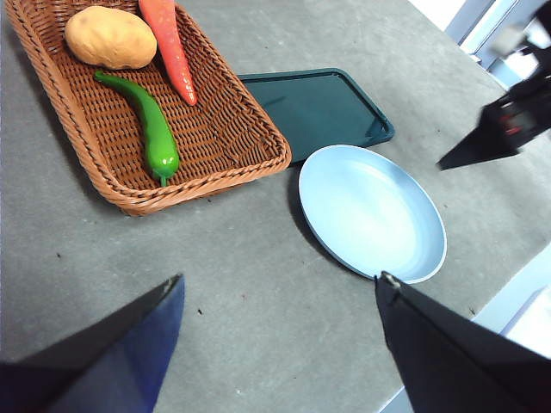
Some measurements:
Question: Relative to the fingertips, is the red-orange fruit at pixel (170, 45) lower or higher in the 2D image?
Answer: higher

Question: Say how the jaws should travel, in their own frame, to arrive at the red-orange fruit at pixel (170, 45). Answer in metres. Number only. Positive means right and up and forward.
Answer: -0.128, 0.088, 0.370

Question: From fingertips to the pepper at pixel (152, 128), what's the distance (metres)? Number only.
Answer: 0.298

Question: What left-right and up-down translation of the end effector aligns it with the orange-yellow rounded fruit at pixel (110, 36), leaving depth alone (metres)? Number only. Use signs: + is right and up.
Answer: -0.178, 0.095

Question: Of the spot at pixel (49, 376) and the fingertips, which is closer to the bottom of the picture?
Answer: the spot at pixel (49, 376)

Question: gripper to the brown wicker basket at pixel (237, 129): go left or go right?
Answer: left

